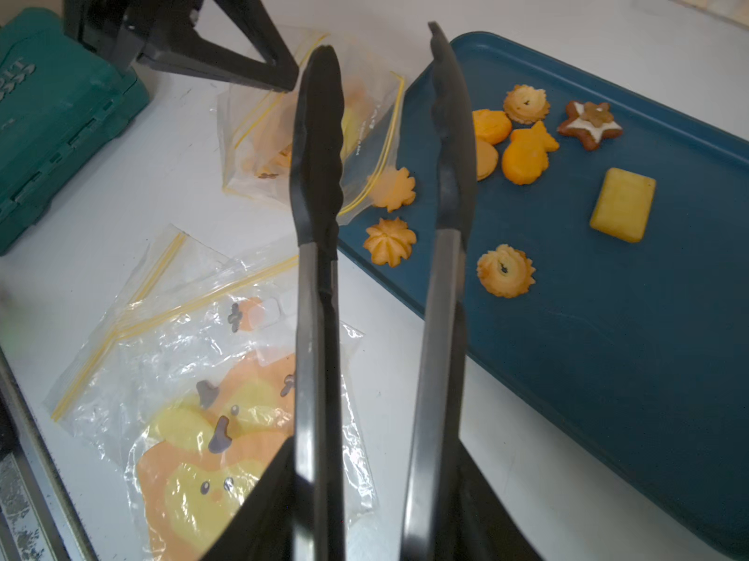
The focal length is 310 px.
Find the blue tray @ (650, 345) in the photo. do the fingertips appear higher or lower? lower
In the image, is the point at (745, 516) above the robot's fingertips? no
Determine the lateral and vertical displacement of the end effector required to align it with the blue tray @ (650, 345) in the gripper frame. 8.0 inches right, then 2.2 inches down
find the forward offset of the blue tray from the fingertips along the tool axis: approximately 4.7 inches
